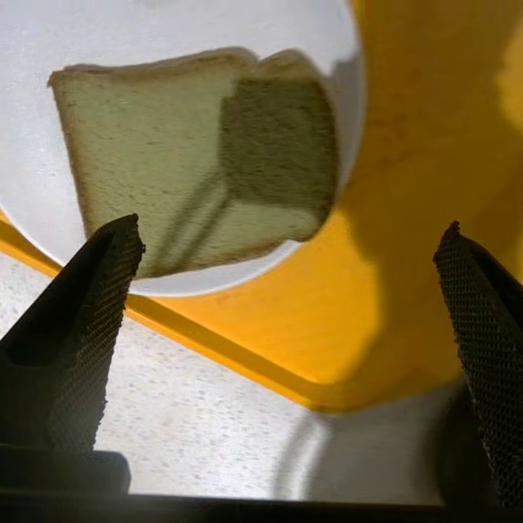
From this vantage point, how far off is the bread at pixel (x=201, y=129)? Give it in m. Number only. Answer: 0.234
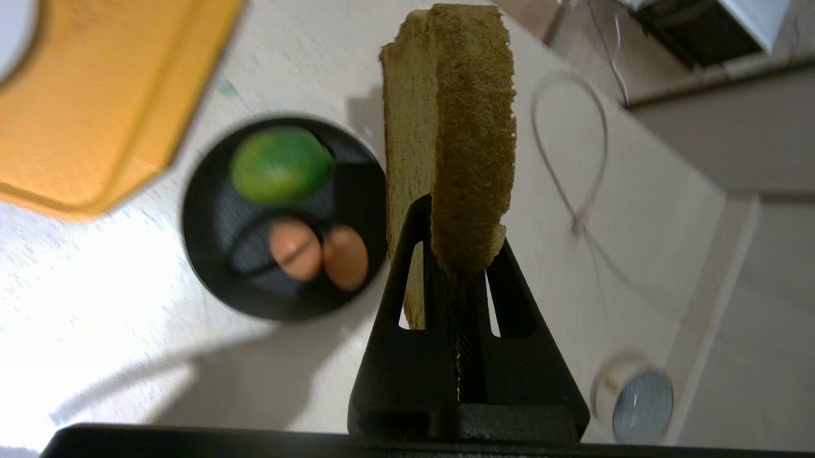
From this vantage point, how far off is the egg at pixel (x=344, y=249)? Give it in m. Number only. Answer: 0.401
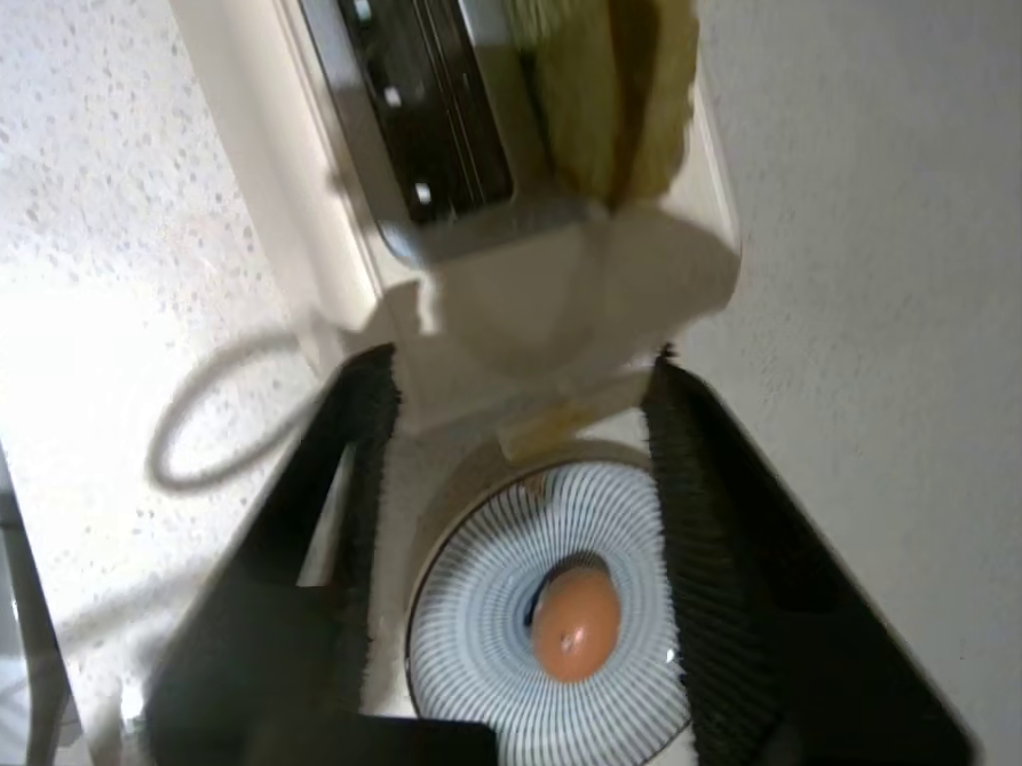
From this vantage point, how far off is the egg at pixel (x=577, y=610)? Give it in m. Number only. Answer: 0.375
